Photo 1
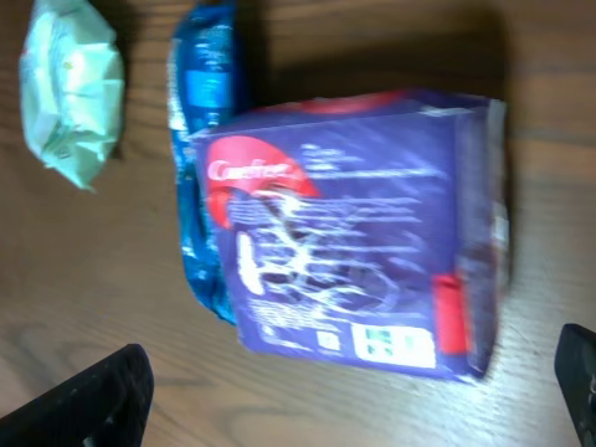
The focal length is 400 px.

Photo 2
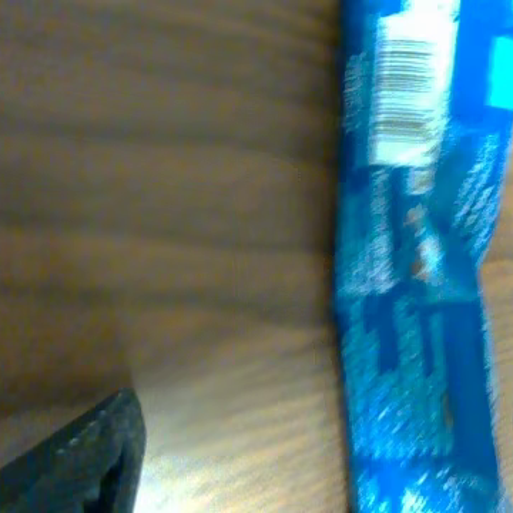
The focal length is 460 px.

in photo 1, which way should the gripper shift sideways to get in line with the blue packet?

Left

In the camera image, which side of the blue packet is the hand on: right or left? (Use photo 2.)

Left

